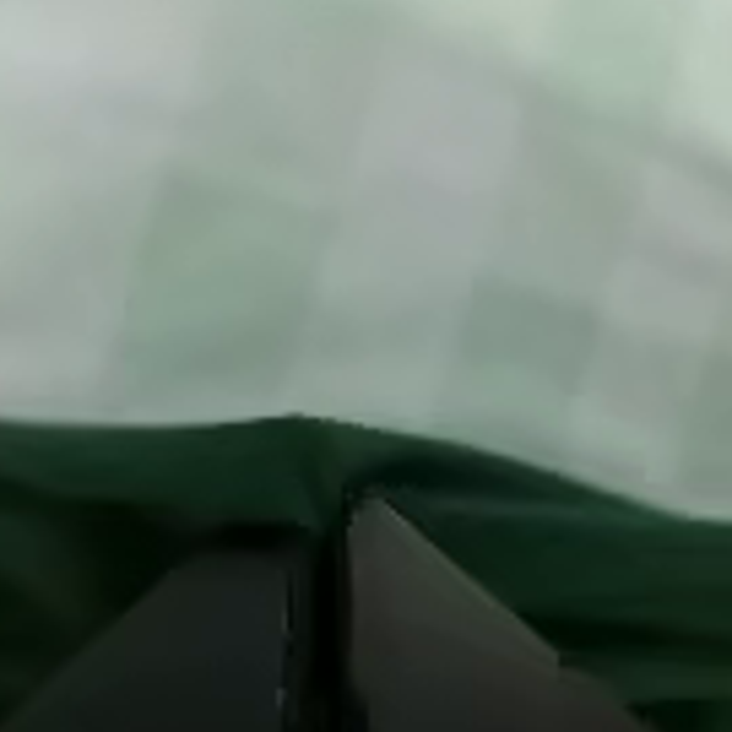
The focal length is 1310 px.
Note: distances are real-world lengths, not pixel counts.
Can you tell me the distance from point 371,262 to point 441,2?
56mm

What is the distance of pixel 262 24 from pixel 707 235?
0.13m

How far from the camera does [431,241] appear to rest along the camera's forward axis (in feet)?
0.91

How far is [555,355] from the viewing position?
301 millimetres

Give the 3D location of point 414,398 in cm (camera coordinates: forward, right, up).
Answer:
(28.2, 1.1, -0.7)

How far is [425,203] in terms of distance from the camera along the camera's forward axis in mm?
276

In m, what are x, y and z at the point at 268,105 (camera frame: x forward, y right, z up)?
(0.253, -0.019, 0.051)

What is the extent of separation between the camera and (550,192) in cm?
29.2

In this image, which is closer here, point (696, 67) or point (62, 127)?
point (62, 127)

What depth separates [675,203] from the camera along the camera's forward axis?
1.025 feet

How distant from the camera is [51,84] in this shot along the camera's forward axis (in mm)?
231

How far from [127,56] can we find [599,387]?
0.14 meters

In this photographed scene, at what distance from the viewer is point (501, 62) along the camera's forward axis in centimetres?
28.0

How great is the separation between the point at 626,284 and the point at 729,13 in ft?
0.23

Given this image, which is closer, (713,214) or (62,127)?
(62,127)

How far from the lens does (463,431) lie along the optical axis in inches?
11.44

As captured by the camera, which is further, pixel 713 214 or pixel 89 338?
pixel 713 214

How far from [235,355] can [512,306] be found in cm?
6.8

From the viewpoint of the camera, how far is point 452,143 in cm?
27.7

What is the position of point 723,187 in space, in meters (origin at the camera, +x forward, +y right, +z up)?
(0.320, 0.088, 0.044)
